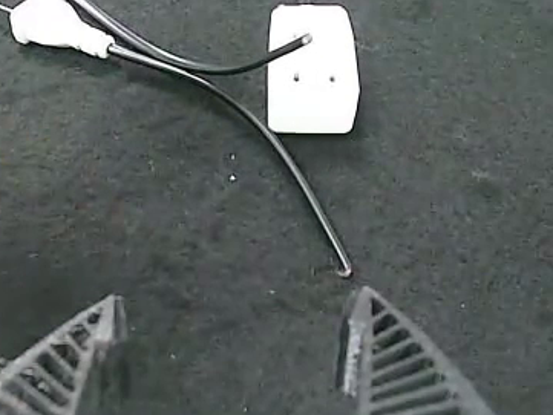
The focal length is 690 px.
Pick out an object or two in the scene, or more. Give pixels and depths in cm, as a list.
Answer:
- white outlet socket (311,69): 24.0 cm

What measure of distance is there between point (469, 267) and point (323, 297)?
4.7 centimetres

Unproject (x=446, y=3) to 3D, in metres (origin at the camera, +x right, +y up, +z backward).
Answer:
(0.067, 0.081, -0.292)

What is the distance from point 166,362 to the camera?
0.201m

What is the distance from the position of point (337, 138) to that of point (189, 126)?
5.3cm

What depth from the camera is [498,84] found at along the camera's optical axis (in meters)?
0.269

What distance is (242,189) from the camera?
0.236 metres

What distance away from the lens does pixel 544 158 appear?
25.2 centimetres

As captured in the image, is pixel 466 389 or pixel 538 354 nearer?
pixel 466 389

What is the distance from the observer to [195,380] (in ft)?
0.651

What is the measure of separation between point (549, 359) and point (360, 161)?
0.277ft

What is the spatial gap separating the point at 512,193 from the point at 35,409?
0.613 feet

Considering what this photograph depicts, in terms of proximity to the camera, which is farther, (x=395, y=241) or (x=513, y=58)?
(x=513, y=58)

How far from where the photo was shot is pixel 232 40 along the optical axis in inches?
10.77

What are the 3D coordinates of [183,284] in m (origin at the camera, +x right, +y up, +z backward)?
(-0.029, -0.024, -0.214)

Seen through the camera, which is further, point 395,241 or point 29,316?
point 395,241

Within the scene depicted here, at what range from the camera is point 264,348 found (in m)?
0.206

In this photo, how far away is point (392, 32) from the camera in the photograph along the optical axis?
0.924 ft
